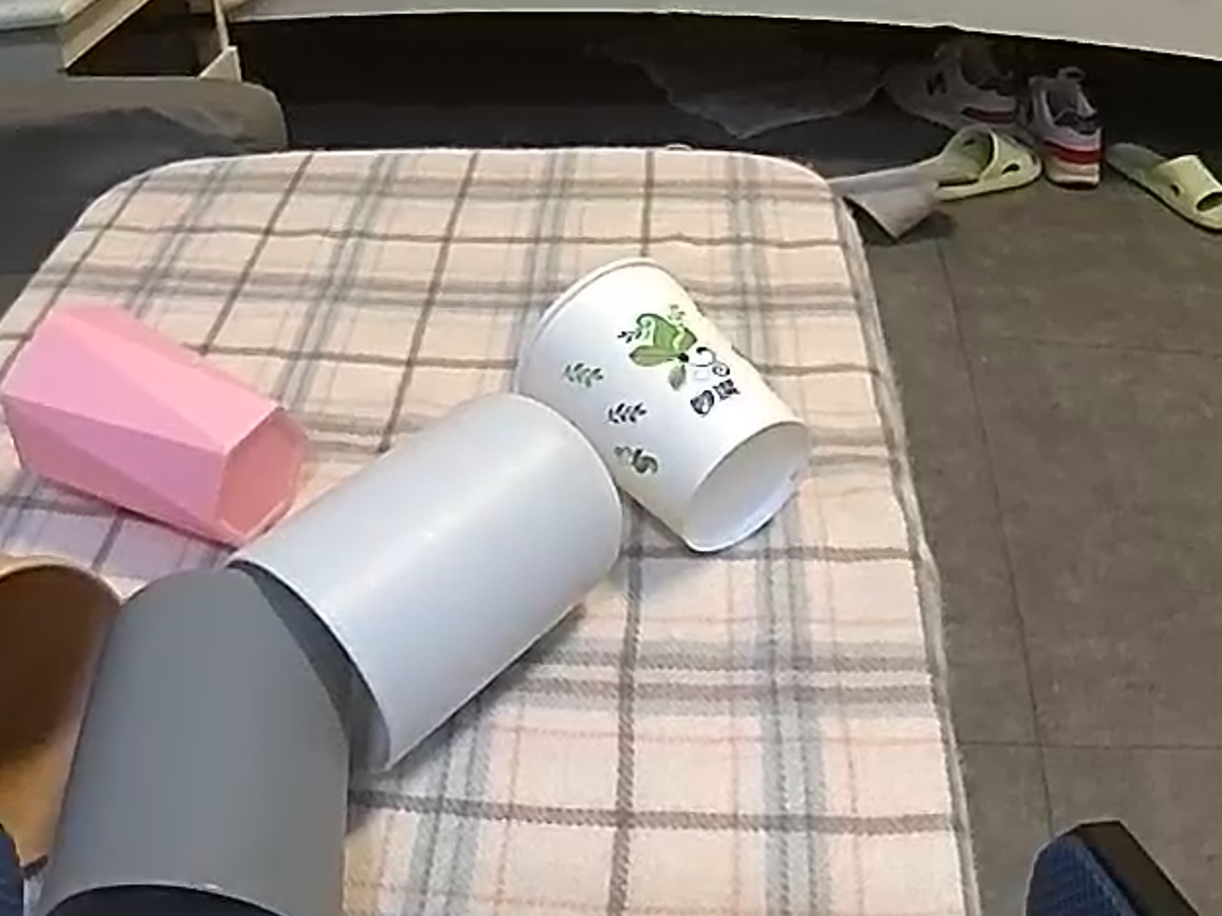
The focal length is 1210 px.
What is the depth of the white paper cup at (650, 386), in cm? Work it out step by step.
Real size ≈ 10.2 cm
Opposite edges: (559, 295), (777, 513)
Apparent size = √((777 - 559)² + (513 - 295)²) = 308 px
Distance = focal length × real size / apparent size = 1210 × 10.2 / 308 = 40.1 cm
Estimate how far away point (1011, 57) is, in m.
1.727
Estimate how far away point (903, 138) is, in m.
1.752
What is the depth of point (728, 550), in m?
0.395
